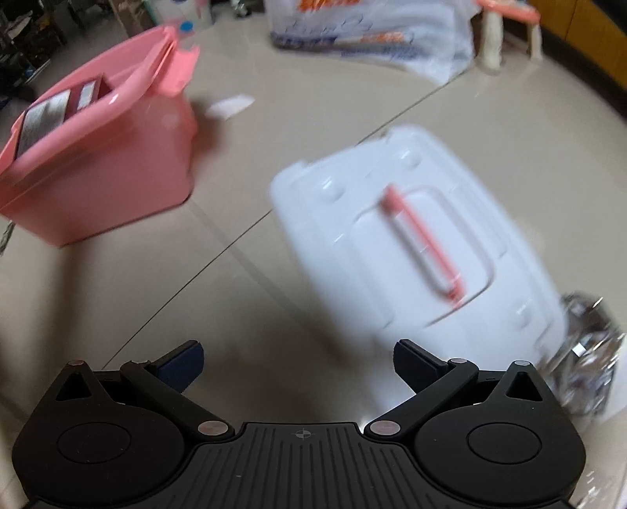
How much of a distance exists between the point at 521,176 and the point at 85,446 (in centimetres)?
41.3

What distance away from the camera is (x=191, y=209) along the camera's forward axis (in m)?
0.29

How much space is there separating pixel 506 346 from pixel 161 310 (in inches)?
11.67

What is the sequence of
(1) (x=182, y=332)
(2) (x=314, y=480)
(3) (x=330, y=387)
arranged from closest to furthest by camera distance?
(2) (x=314, y=480)
(3) (x=330, y=387)
(1) (x=182, y=332)

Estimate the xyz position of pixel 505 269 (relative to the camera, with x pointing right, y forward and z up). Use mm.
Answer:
(172, 202, 5)

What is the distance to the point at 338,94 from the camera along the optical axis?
1.131 ft

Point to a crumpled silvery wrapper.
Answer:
[588, 345]

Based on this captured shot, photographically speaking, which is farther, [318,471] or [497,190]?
[497,190]

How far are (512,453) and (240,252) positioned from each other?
0.824ft

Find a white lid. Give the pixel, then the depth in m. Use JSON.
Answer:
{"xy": [392, 250], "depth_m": 0.230}

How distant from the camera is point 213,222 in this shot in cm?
28.1

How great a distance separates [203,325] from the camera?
24.1 centimetres

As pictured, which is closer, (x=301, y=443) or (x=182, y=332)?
(x=301, y=443)

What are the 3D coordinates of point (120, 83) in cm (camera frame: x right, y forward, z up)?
(-22.2, 25.6, 23.8)

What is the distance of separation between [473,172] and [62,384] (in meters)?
0.37

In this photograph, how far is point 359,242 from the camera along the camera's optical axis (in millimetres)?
235

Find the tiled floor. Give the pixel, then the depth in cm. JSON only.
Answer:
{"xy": [333, 117], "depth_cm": 32.4}

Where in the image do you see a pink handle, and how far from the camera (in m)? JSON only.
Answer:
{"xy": [429, 242], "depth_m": 0.187}

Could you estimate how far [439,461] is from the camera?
43mm

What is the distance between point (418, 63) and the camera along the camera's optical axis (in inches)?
13.72

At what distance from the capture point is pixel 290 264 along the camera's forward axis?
0.830ft
